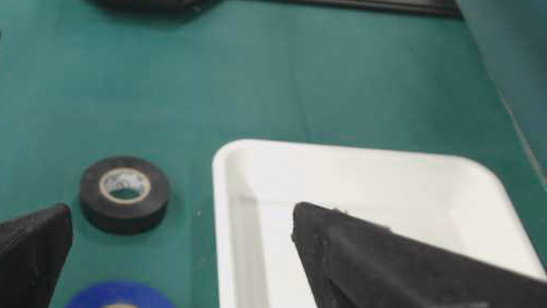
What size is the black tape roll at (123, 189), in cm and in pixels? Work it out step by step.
Physical span ≈ 6.3 cm
Opposite edges: (80, 195), (168, 195)
Span in pixels = 168 - 80 = 88 px
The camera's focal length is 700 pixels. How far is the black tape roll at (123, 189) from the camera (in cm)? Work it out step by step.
Distance = focal length * physical span / span in pixels = 700 * 6.3 / 88 = 50.1 cm
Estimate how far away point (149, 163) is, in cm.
53.0
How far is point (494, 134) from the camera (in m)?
0.649
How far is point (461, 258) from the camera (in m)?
0.106
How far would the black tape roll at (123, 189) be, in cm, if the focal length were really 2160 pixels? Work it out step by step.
Distance = focal length * physical span / span in pixels = 2160 * 6.3 / 88 = 154.6 cm
